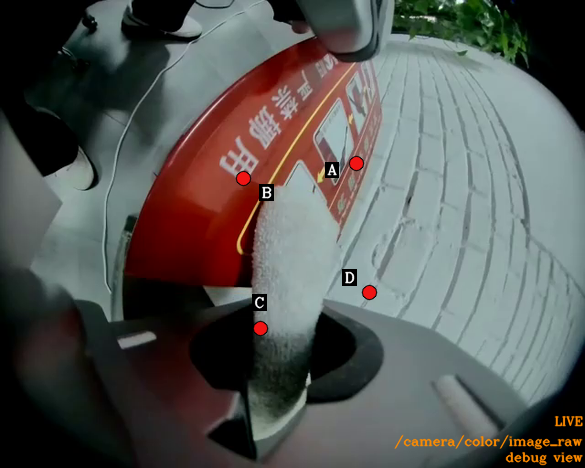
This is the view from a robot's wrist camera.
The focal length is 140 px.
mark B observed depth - 6.1 centimetres.
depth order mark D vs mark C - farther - Mark D.
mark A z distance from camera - 15.8 centimetres.
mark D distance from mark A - 19.9 centimetres.
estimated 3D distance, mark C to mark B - 6.6 centimetres.
